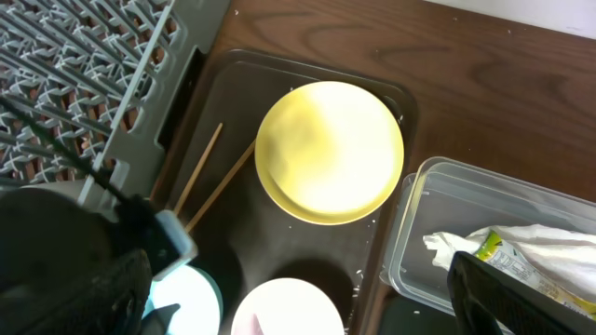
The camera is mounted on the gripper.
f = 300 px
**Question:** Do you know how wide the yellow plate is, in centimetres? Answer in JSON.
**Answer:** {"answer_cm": 18.5}

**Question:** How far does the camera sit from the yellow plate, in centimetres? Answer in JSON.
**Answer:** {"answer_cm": 39.8}

